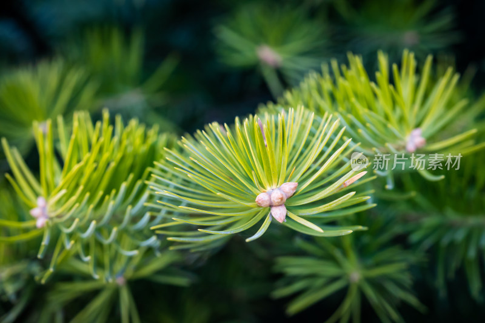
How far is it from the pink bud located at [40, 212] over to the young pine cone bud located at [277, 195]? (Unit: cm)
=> Around 7.3 cm, point to point.
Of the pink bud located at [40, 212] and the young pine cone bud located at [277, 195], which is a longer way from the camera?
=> That would be the pink bud.
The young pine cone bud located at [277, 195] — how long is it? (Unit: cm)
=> Roughly 1.1 cm.
